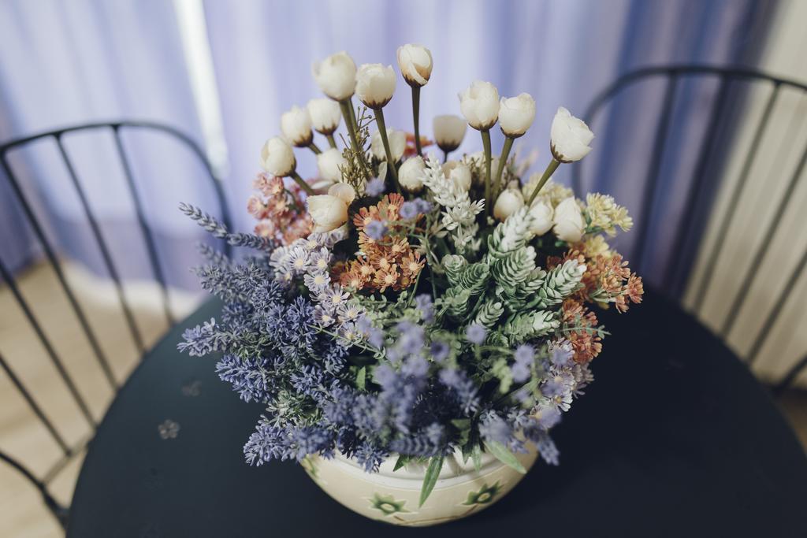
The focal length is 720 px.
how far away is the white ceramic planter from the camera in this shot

about 586 millimetres

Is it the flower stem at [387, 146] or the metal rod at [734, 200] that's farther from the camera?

the metal rod

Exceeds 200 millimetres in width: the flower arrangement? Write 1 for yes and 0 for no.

1

